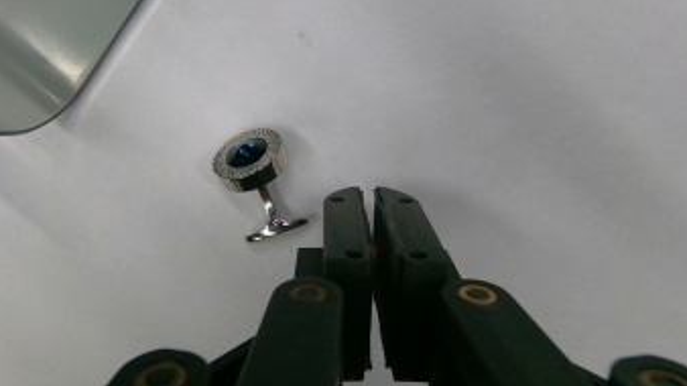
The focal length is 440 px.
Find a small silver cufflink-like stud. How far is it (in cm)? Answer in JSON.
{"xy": [248, 161], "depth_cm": 10.2}
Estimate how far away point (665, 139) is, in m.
0.11
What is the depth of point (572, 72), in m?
0.11
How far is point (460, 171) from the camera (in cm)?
11.4
